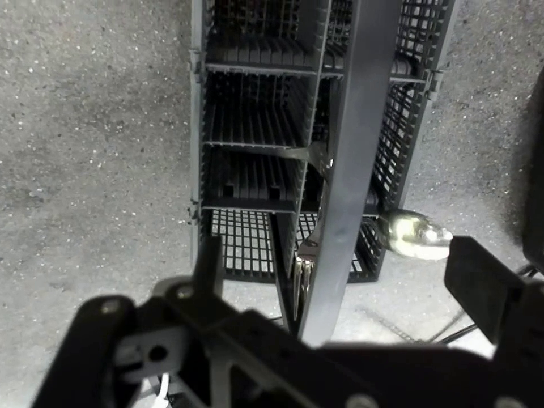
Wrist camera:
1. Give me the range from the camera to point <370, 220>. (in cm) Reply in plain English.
Point <370, 220> lies at roughly 32 cm from the camera.
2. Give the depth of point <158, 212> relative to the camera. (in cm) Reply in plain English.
Point <158, 212> appears at a camera distance of 42 cm.
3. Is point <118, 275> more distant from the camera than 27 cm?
Yes.
